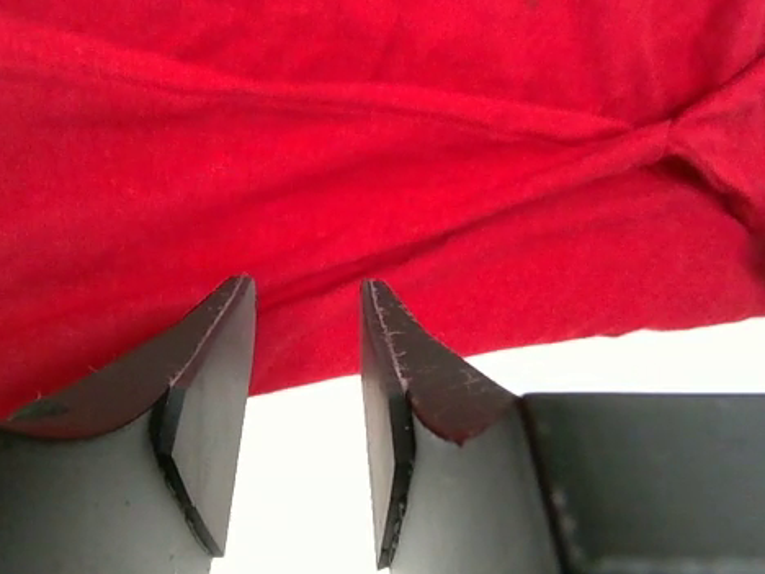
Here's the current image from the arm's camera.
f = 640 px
Input: lateral offset of the hem at pixel <536, 357> from the gripper fingers, in centimeters?
Output: Right 9.4 centimeters.
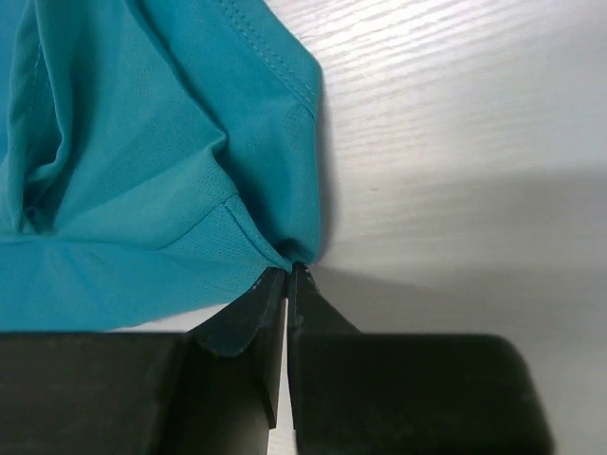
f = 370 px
Input: lateral offset of the cloth at pixel <142, 142> from the gripper fingers, in centimeters?
Output: Left 6.7 centimeters.
